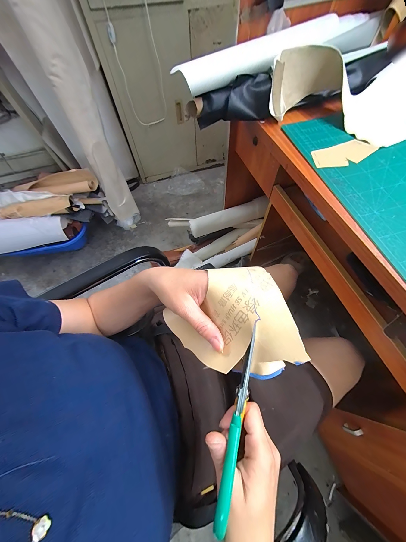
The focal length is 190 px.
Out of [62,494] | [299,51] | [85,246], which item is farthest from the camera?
[85,246]

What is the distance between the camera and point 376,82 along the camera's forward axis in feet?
1.531

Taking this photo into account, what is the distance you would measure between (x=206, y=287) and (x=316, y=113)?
0.624 m

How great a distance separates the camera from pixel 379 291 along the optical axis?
15.11 inches

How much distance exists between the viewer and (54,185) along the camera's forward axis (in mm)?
1037

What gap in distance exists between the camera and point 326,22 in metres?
0.462

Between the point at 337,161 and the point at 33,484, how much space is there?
0.639 m

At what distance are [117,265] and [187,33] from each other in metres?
1.214

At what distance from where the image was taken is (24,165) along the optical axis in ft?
4.561

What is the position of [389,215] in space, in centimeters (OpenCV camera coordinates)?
(33.5, -10.0, 34.5)

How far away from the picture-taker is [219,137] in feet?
4.328

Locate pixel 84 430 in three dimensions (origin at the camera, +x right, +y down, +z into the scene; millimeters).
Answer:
(-115, 155, 186)

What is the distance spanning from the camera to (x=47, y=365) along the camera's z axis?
0.197 meters

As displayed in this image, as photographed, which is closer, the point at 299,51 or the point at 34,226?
the point at 299,51

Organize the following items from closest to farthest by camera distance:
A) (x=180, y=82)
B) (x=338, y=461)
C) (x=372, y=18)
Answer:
(x=372, y=18) < (x=338, y=461) < (x=180, y=82)

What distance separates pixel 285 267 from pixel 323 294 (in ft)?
1.998

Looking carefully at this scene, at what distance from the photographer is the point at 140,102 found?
1.004m

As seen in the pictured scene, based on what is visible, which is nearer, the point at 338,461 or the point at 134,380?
the point at 134,380

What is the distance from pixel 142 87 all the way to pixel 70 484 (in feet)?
4.348

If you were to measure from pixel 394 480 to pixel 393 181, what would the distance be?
669 mm

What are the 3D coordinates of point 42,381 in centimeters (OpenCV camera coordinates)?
(-15.7, 10.7, 18.7)

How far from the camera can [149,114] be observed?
3.553 feet

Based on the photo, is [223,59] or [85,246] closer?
[223,59]
